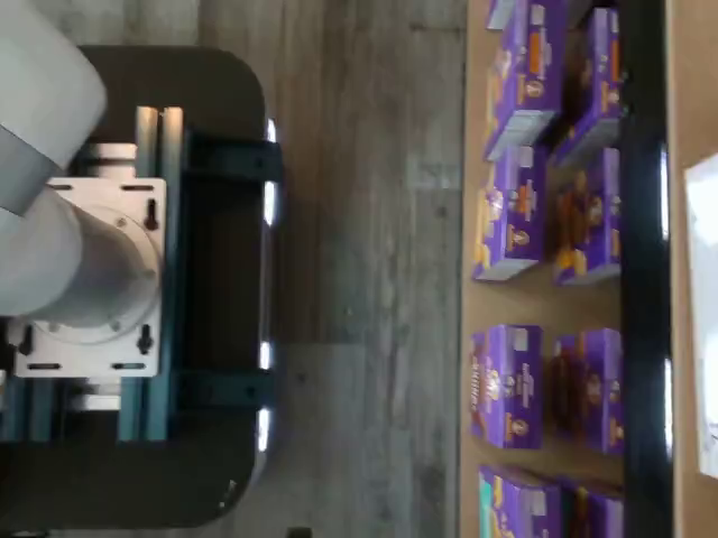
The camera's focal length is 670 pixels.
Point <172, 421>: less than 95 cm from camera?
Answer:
Yep.
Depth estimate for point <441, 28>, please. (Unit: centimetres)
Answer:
110.6
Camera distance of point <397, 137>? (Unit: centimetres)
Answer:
107.7
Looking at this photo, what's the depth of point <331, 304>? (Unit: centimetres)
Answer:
103.6
